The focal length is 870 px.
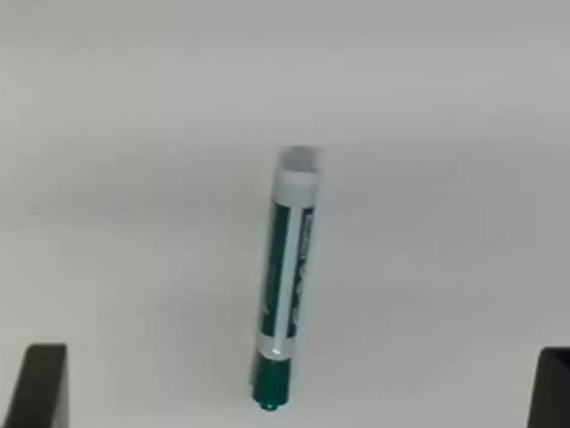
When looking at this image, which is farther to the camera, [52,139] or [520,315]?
[520,315]

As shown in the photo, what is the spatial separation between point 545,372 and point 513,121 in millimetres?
284

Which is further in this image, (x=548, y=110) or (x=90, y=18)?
(x=548, y=110)

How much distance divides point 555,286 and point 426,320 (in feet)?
0.222

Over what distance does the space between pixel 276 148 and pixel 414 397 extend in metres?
0.156

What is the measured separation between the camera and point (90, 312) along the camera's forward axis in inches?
16.00

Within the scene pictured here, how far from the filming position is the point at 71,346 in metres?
0.408

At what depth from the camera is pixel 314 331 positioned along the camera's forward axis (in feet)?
1.446

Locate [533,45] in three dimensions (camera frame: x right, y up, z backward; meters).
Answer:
(0.110, 0.076, -0.422)

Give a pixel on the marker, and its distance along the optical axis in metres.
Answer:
(285, 280), 0.424 metres

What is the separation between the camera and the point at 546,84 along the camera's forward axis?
1.413ft

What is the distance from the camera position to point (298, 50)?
0.397m

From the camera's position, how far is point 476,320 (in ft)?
1.517

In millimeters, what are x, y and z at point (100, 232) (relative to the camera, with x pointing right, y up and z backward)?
(-86, -9, -397)

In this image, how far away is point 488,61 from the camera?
16.53 inches

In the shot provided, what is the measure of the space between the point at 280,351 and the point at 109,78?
6.22 inches

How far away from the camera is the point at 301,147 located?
41.1 cm

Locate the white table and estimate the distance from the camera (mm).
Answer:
[479,204], 443 mm
